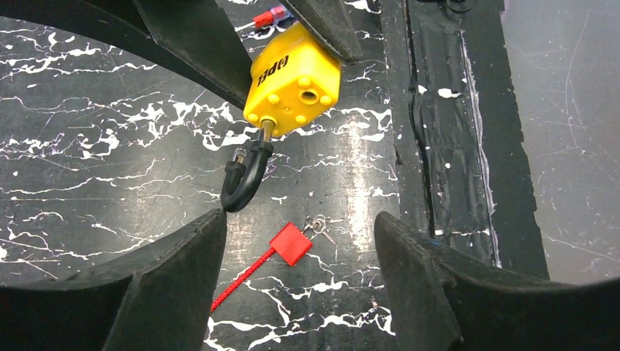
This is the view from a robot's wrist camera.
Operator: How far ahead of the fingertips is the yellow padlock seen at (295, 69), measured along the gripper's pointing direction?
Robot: 30 mm.
